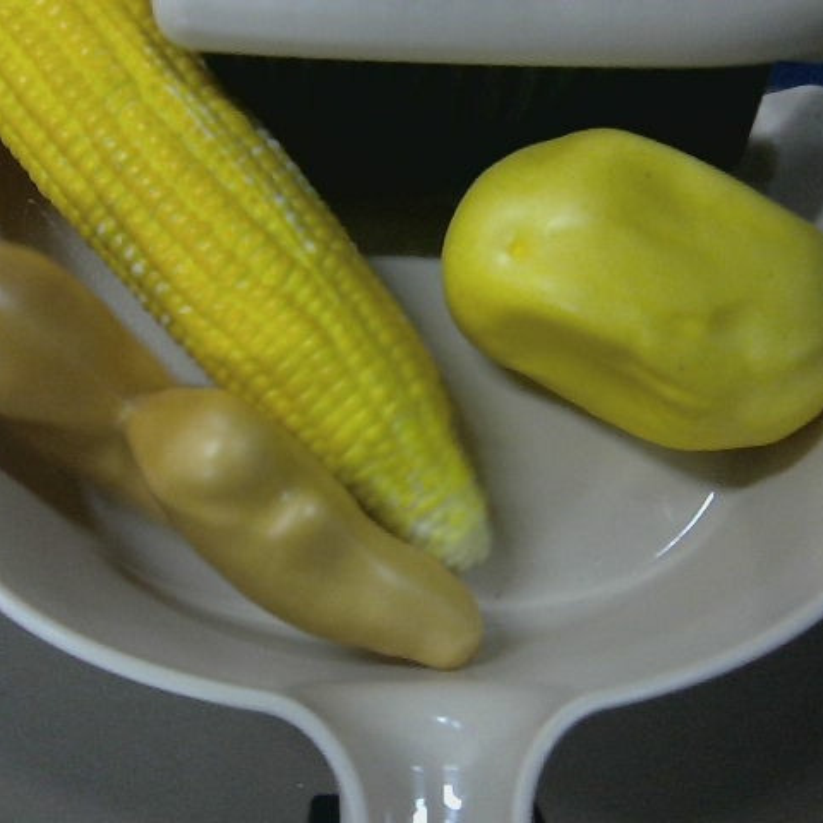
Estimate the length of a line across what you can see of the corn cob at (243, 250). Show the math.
Physical size ≈ 4.4 cm
Opposite edges: (164, 323), (310, 191)
Apparent size = sqrt((310 - 164)^2 + (323 - 191)^2) = 197 px
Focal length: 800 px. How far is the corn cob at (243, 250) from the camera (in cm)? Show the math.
Distance from the camera = focal length * physical size / apparent size = 800 * 4.4 / 197 = 17.9 cm
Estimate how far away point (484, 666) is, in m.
0.172
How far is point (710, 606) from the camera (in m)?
0.174
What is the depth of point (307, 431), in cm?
17.1
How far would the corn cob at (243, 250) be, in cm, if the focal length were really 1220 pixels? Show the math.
Distance from the camera = focal length * physical size / apparent size = 1220 * 4.4 / 197 = 27.2 cm
